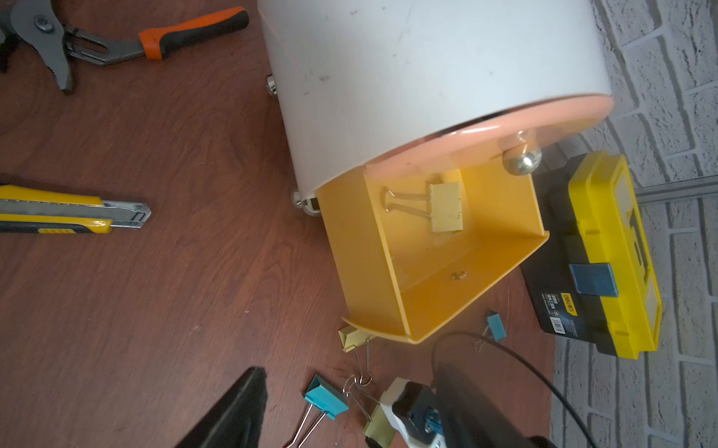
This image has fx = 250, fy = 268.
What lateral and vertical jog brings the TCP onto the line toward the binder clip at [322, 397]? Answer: The move is 3.6 cm to the left and 20.3 cm down.
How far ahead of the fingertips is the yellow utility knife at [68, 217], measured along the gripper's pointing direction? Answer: Roughly 11.1 cm.
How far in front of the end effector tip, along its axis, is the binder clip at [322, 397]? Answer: Approximately 11.3 cm.
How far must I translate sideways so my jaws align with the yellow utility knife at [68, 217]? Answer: Close to 21.6 cm to the left.
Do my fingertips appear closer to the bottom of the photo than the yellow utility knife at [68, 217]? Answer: Yes.
